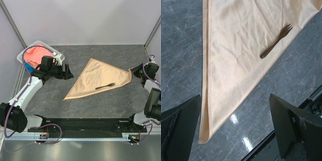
is it lined up with the napkin at pixel (x=237, y=50) within 50 millimetres or not
no
Along the approach direction, how far is the napkin at pixel (x=237, y=50) past the fingertips?
202 millimetres
